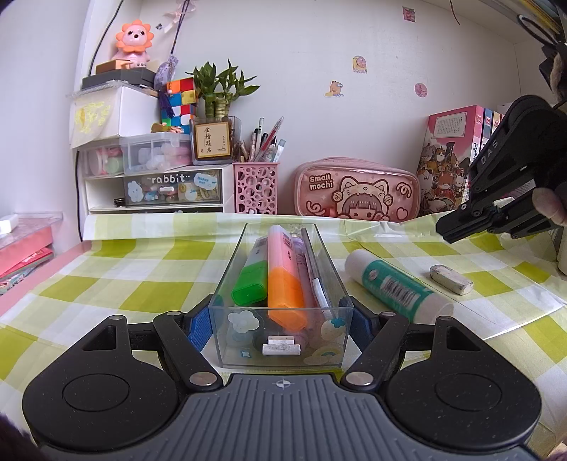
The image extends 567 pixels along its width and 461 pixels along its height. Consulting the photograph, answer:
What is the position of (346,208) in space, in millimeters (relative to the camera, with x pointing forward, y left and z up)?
(408, -100, 49)

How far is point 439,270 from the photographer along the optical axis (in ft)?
0.79

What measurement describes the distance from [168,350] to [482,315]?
0.751 ft

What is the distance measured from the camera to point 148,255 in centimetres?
29.2

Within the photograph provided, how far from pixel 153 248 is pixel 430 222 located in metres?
0.39

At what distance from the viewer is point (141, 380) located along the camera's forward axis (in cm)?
5.6

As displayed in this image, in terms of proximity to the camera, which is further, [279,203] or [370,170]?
[279,203]

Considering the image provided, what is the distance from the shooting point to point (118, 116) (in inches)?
10.14

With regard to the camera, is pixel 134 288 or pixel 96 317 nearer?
pixel 96 317

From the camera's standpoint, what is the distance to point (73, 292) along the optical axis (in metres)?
0.20

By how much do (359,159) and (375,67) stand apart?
0.645 ft

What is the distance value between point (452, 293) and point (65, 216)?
0.68 m

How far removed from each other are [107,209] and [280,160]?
0.31 meters

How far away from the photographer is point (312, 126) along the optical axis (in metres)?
0.45

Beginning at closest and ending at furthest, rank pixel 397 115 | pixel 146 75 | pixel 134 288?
pixel 134 288 → pixel 146 75 → pixel 397 115

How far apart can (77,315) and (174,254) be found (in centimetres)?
14.5

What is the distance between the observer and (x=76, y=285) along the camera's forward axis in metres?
0.21

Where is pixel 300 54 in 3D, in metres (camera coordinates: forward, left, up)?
(0.405, -0.033, 0.343)

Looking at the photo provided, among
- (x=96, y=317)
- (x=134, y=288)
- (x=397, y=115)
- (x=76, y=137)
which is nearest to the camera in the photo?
(x=96, y=317)

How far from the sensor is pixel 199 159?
39.8cm

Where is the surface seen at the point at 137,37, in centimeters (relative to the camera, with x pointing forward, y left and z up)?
(30.2, 24.7, 34.4)

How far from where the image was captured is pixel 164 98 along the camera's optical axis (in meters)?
0.36

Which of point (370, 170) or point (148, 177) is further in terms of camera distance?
point (370, 170)
